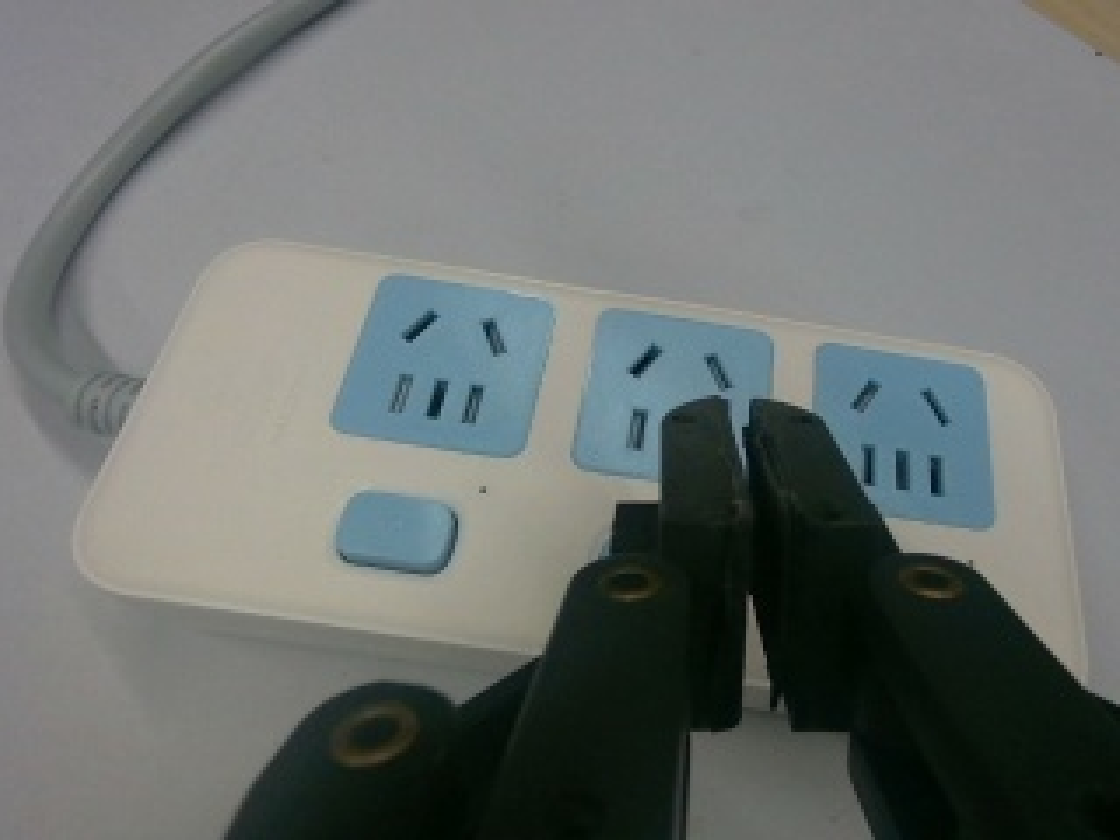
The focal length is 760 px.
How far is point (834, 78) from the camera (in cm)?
22.9
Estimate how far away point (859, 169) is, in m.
0.212
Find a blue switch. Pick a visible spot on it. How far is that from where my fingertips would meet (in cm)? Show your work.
Where the fingertips would meet: pixel (730, 463), depth ≈ 11.2 cm
Blue switch: pixel (397, 530), depth ≈ 12.2 cm
Ahead = object depth − fingertip depth = 12.2 − 11.2 = 1.0 cm
Right of the fingertips ≈ -5.3 cm
Down from the fingertips ≈ 1.1 cm
Straight-line distance = √(ahead² + right² + down²) = √(1.0² + (-5.3)² + 1.1²) = 5.5 cm
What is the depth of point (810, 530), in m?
0.076
